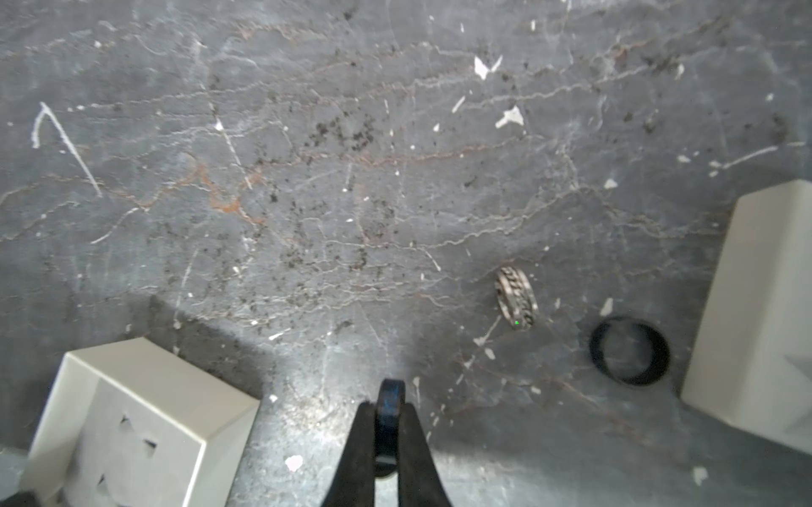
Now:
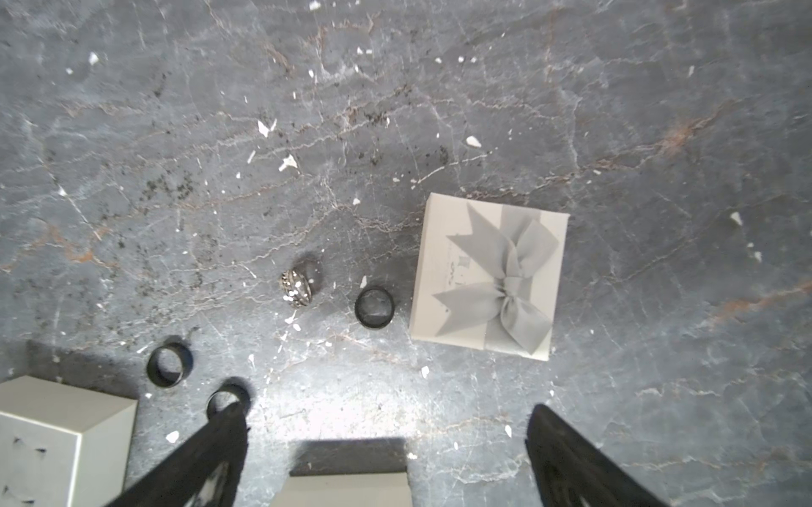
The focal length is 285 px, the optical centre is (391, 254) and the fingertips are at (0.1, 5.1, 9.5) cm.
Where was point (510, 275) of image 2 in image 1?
out of view
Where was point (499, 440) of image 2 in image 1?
out of view
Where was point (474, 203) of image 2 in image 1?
out of view
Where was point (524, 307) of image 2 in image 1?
out of view
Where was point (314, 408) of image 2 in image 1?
[500, 481]
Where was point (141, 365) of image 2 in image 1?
[271, 356]
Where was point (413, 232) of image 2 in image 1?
[705, 244]
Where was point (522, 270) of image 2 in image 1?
out of view
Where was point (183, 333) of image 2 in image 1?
[330, 327]
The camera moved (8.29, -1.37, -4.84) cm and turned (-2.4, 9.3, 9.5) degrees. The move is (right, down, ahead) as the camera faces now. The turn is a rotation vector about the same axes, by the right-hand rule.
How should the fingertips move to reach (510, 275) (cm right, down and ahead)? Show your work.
In image 1: out of view, so can't triangulate
Depth ≈ 14.9 cm
Right of the camera = (x - centre x) · depth / focal length = (510 - 391) · 14.9 / 285 = 6.2 cm
Down from the camera = (y - centre y) · depth / focal length = (275 - 254) · 14.9 / 285 = 1.1 cm
From the fingertips = (right, down, depth) - fingertips = (6.2, 1.1, 14.9) - (0.1, 5.1, 9.5) = (6.1, -4.0, 5.4) cm
Between the fingers? no
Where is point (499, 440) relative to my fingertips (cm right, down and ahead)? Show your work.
In image 1: out of view, so can't triangulate
Depth ≈ 16.9 cm
Right of the camera ≈ 6.4 cm
Down from the camera ≈ 10.3 cm
From the fingertips = (right, down, depth) - fingertips = (6.4, 10.3, 16.9) - (0.1, 5.1, 9.5) = (6.3, 5.2, 7.4) cm
Between the fingers? no
